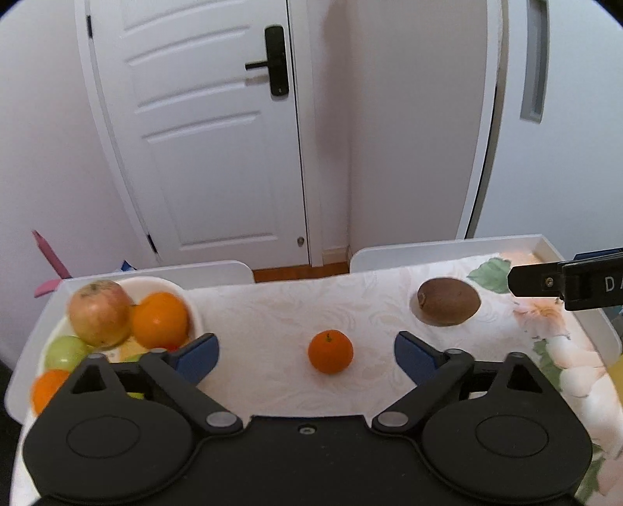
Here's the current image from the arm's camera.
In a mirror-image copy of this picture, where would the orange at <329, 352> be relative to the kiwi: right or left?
right
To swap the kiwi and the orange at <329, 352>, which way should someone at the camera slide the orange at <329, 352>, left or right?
right
